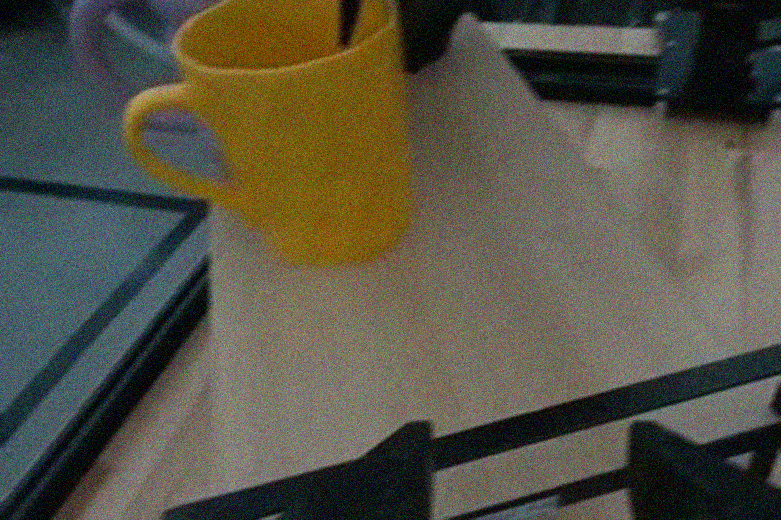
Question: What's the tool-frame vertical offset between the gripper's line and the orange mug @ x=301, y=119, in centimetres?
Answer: Shift 4.8 centimetres up to line up.

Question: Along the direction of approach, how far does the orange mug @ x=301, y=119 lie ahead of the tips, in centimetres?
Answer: Close to 16.1 centimetres.

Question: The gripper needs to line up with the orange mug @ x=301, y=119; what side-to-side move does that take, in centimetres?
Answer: Around 7.6 centimetres left.

